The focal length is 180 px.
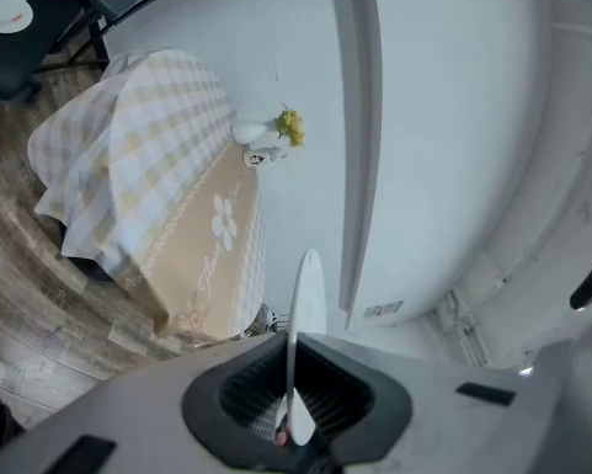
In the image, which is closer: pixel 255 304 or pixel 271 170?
pixel 255 304

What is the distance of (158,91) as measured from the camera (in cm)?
26.6

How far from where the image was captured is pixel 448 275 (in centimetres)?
179.9

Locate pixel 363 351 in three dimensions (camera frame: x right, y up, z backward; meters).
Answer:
(0.033, -0.055, -0.079)

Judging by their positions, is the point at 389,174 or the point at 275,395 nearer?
the point at 275,395

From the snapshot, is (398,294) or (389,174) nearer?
(389,174)

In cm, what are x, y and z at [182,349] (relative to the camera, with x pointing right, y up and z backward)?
(-79.4, -79.6, -106.4)

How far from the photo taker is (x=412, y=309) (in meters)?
2.367

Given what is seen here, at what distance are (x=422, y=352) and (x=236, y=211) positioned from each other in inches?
127.69

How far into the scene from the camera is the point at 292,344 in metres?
0.095

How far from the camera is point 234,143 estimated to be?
0.727m

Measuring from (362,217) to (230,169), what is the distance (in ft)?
3.261

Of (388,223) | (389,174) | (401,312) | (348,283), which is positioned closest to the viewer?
(389,174)

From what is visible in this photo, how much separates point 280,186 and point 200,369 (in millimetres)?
1127

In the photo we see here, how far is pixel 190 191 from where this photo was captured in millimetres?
382

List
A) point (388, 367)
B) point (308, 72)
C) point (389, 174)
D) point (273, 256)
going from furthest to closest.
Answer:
point (273, 256) → point (389, 174) → point (308, 72) → point (388, 367)

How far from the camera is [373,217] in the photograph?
46.09 inches

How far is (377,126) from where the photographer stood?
2.732 feet

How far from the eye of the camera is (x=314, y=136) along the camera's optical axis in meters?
0.937

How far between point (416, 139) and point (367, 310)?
1.996 m

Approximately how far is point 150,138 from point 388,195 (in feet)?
3.768

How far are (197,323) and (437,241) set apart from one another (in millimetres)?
1773

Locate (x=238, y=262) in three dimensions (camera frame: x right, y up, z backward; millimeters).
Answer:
(-198, -89, -614)
